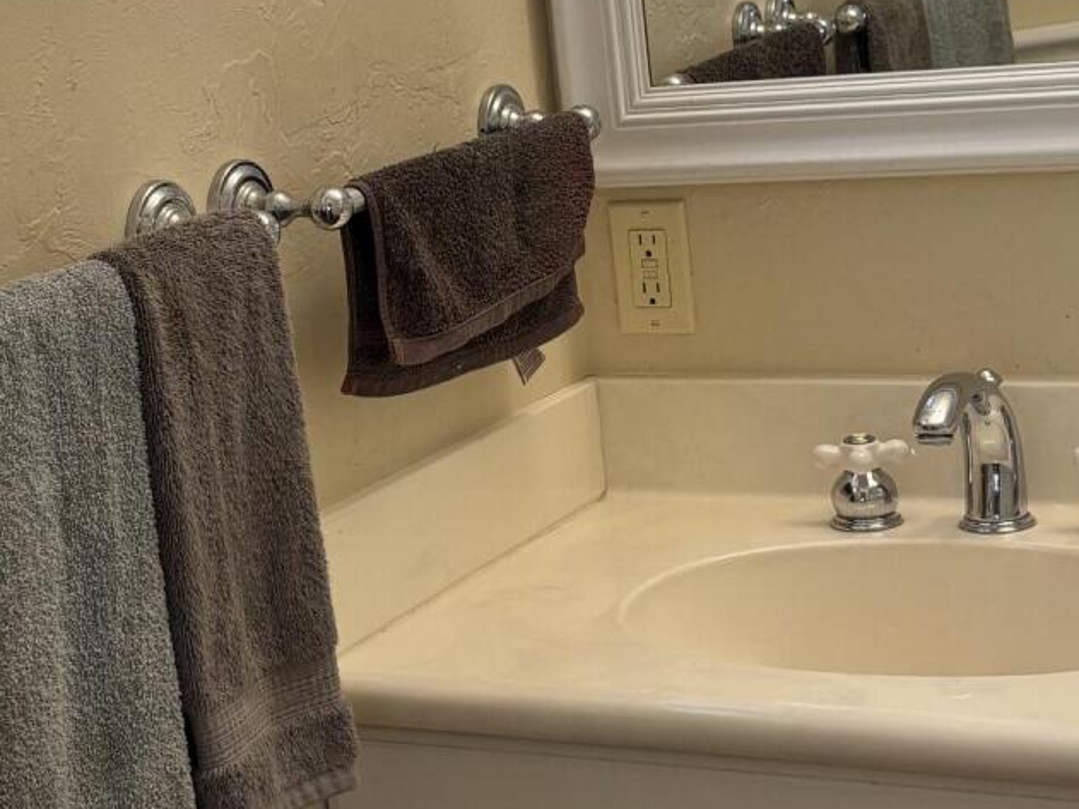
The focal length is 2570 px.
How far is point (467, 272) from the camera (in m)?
1.879
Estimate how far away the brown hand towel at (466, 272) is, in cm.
190.9
